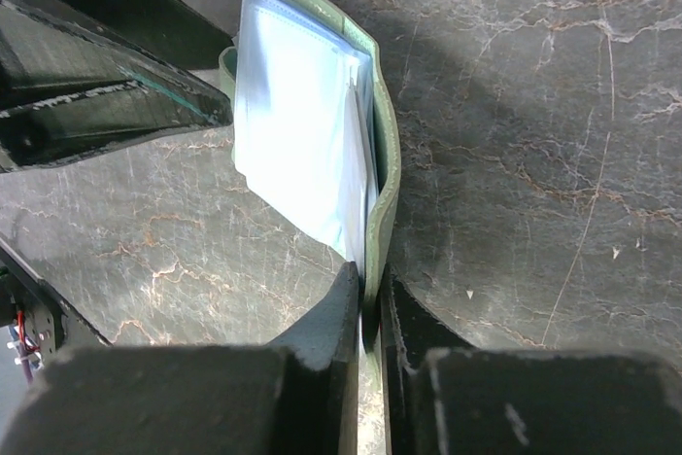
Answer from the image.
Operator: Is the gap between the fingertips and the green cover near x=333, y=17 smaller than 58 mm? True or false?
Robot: False
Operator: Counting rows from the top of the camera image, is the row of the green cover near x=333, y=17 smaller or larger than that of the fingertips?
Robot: Smaller
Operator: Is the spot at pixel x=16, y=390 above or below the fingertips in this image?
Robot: Below
